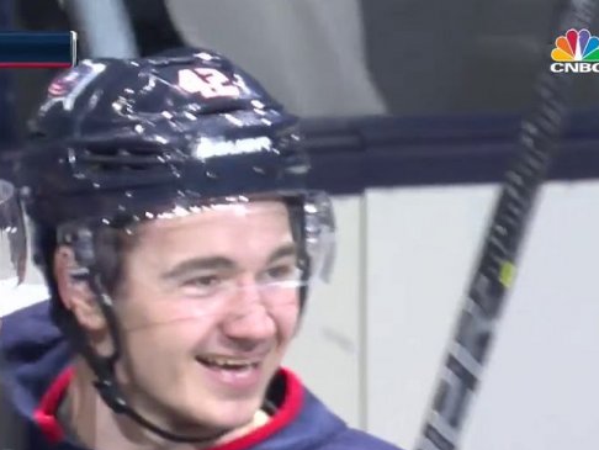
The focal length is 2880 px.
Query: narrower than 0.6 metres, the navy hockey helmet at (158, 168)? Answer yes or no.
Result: yes
